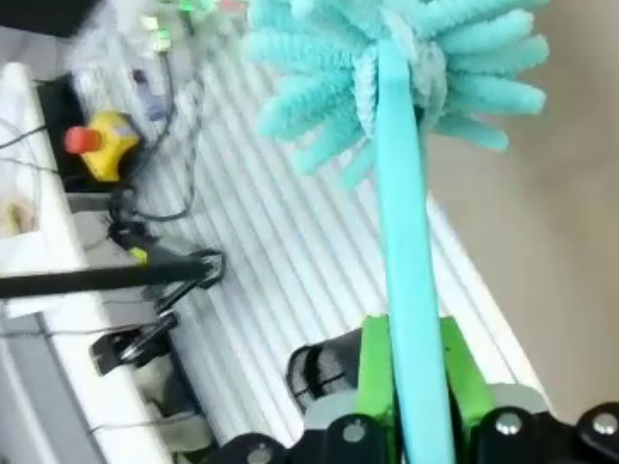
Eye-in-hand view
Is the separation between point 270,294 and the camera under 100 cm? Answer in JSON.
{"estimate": true}

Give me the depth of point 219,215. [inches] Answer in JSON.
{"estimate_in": 31.2}

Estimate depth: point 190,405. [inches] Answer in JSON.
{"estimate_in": 32.9}

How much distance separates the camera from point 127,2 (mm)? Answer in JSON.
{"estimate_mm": 744}

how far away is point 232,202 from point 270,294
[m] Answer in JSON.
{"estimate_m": 0.127}

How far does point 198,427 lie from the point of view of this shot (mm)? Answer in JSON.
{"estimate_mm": 821}

